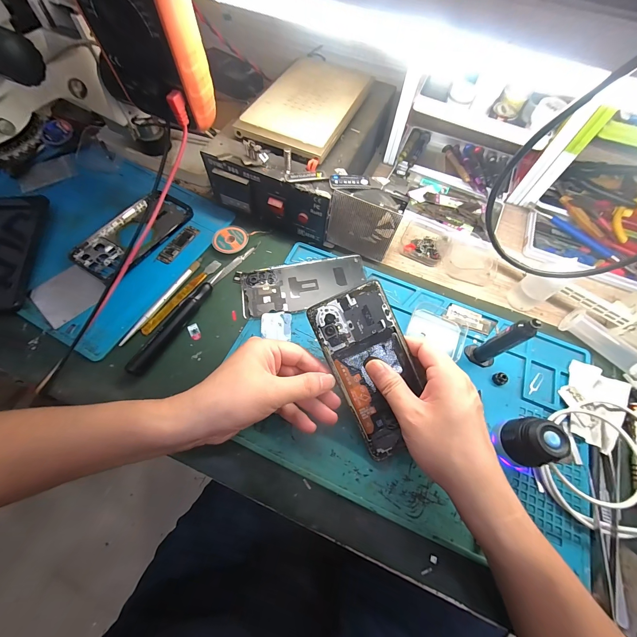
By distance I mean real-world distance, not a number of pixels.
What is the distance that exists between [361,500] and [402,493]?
0.126 ft

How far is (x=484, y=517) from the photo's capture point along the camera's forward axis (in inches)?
7.13

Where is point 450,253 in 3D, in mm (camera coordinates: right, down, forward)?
(178, -88, 381)

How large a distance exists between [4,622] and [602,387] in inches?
53.61

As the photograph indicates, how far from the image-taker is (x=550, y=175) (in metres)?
0.386

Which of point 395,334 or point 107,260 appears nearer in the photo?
point 395,334

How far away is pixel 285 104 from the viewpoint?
1.123 feet

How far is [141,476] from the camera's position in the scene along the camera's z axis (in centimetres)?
88.0

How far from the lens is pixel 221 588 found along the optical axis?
37.2 cm

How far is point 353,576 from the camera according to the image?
43.4cm

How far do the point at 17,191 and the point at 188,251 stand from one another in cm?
24.9

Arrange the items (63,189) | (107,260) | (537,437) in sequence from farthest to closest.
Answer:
(63,189), (107,260), (537,437)

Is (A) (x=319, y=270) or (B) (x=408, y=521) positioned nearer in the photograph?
(B) (x=408, y=521)

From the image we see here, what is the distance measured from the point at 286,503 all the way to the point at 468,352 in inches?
9.76

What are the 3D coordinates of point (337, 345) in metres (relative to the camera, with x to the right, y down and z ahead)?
(0.017, 0.025, 0.261)

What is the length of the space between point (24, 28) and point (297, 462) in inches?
18.96

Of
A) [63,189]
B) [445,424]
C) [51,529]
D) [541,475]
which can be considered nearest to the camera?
[445,424]

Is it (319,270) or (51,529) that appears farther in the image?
(51,529)

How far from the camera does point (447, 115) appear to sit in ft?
1.269

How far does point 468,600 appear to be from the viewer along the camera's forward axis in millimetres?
229

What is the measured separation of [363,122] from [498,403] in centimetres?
37.5

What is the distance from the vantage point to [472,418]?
7.98 inches

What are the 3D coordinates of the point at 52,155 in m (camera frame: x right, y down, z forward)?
(-0.390, -0.239, 0.416)
